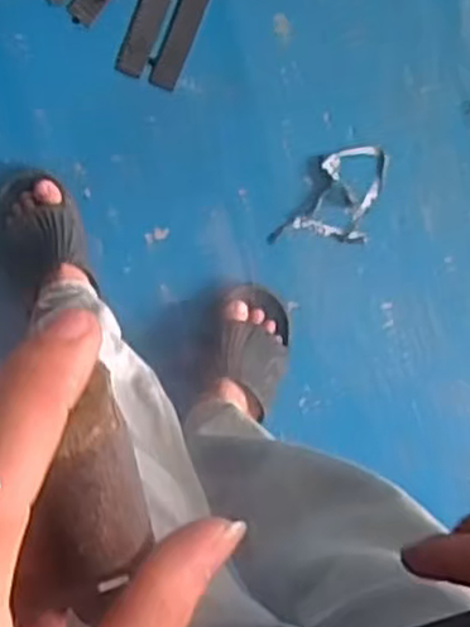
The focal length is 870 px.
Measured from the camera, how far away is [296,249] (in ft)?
3.894

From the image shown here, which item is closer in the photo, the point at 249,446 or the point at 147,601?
the point at 147,601

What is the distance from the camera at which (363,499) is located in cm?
75.5

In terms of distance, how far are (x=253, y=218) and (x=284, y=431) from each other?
29.9 cm

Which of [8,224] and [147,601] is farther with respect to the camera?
[8,224]

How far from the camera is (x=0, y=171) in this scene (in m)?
1.116

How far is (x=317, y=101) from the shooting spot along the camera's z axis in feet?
3.794

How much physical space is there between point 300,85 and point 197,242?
0.815 ft

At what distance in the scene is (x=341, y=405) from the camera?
1.225m

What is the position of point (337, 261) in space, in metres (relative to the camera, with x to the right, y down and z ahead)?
(0.141, -0.072, 1.200)

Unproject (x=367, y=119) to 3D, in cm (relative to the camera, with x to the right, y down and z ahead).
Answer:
(17.7, -26.1, 117.1)

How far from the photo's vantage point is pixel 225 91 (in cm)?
113.8

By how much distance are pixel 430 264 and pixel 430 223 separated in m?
0.058

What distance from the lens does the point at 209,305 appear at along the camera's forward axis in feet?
3.906

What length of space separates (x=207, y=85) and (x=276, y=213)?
0.630 feet

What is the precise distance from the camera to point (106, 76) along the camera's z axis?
43.63 inches

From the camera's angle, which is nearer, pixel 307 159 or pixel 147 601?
pixel 147 601

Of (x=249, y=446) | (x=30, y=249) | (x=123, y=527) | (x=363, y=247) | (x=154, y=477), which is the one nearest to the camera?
(x=123, y=527)

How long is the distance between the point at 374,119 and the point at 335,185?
102 millimetres

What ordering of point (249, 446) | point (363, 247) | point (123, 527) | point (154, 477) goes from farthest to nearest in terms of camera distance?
point (363, 247) > point (249, 446) > point (154, 477) > point (123, 527)

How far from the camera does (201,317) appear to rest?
1.191m

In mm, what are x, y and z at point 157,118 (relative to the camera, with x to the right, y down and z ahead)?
(-103, -258, 1139)

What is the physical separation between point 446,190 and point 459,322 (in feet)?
0.609
